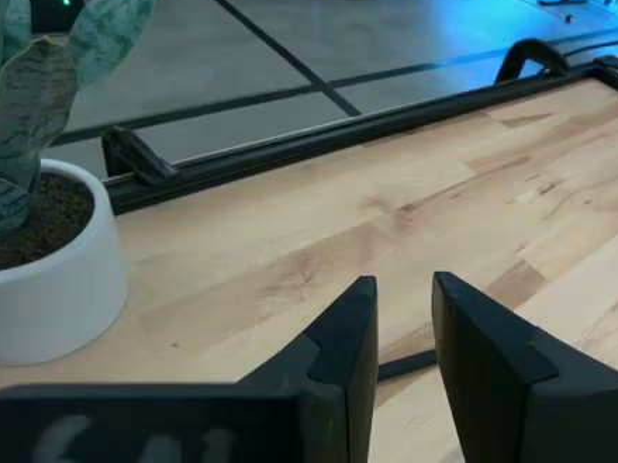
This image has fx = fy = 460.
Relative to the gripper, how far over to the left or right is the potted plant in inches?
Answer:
Left: 7.0 in
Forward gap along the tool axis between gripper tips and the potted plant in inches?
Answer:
4.0 in
